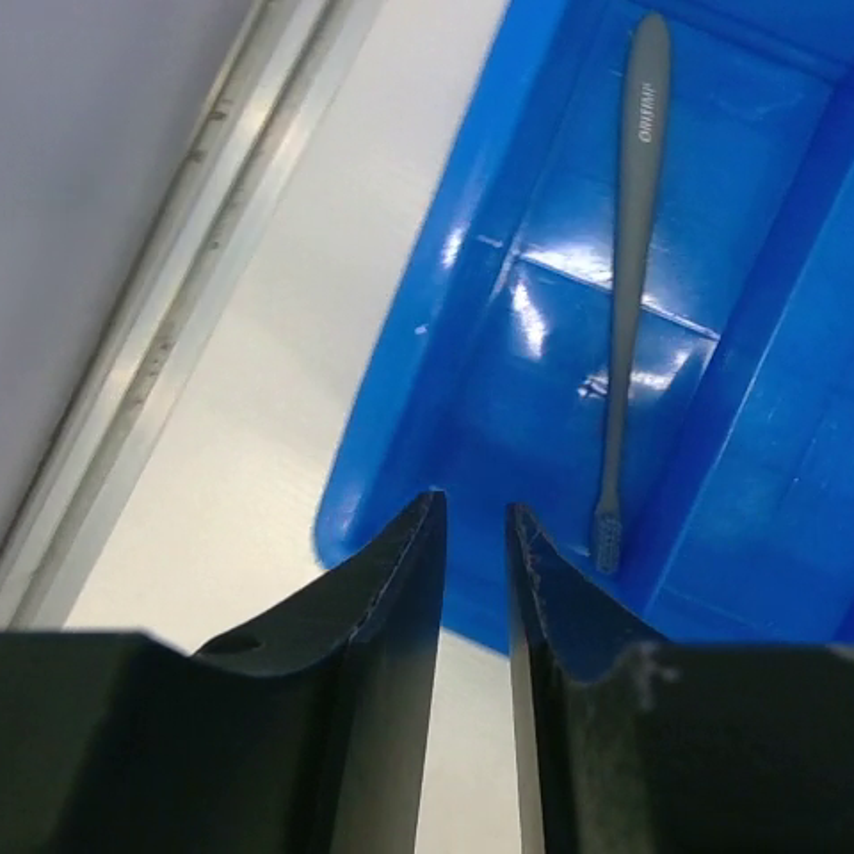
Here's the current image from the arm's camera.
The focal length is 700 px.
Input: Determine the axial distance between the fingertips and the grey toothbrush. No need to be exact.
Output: Something like 6 in.
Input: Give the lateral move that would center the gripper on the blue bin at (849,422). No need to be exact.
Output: 5 in right.
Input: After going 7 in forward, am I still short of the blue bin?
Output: No.
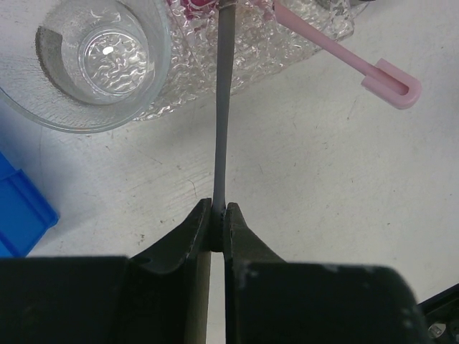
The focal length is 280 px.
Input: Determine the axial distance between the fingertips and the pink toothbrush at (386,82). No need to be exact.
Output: Something like 2 in.
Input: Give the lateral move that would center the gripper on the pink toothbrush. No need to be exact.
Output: 3 in right.
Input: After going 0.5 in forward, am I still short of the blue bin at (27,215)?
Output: Yes.
